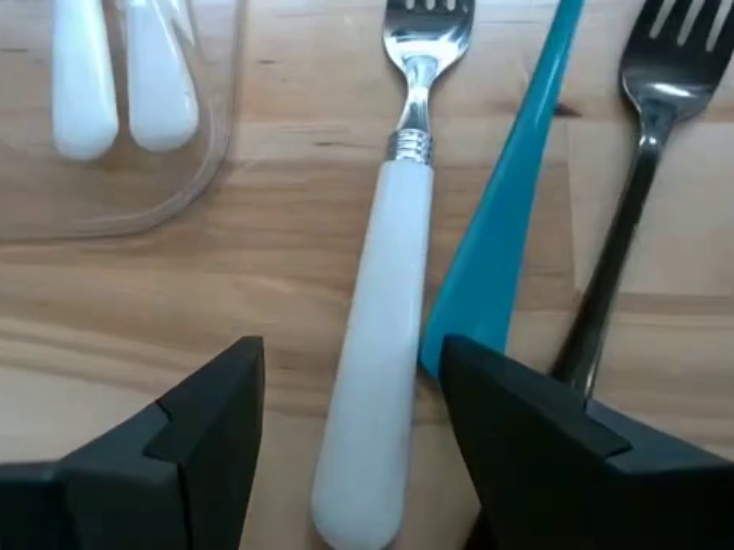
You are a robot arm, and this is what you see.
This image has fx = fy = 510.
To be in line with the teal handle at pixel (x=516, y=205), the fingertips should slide 3.6cm to the right.
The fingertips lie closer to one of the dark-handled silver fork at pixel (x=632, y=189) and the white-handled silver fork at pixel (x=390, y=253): the white-handled silver fork.
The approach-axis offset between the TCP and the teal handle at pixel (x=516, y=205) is 2.0cm.
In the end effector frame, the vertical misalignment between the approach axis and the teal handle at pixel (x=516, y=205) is 2.7cm up.
